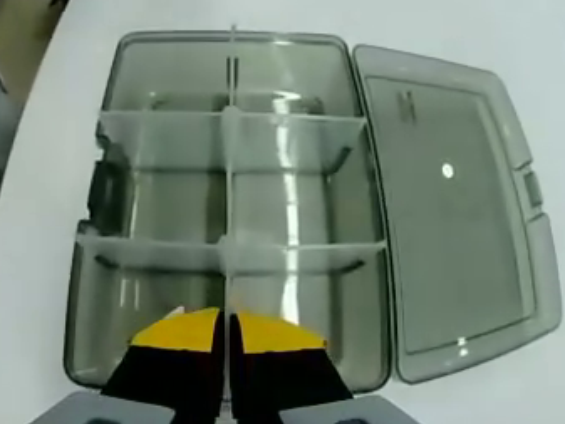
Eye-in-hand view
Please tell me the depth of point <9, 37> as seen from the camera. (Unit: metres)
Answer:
about 1.021 m
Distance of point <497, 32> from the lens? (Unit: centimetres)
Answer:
about 26.0 cm
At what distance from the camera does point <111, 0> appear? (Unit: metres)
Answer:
about 0.213 m
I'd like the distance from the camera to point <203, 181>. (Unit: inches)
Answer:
about 6.9 in
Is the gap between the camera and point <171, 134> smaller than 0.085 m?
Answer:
no
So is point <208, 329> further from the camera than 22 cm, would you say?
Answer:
no
